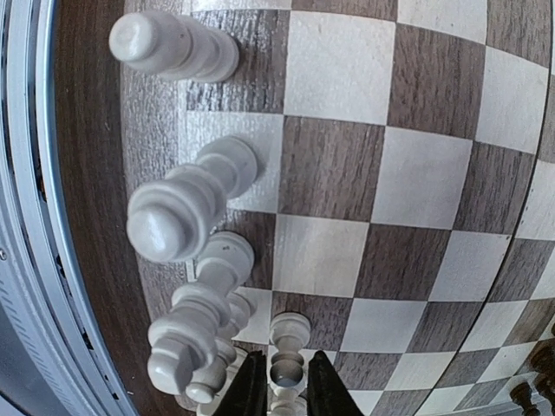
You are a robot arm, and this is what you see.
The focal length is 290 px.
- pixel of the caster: Caster not visible.
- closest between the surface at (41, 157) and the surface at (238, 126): The surface at (238, 126).
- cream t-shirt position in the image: Not visible.
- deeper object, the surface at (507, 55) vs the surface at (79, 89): The surface at (79, 89).
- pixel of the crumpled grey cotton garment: Not in frame.
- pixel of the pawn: (289, 334)
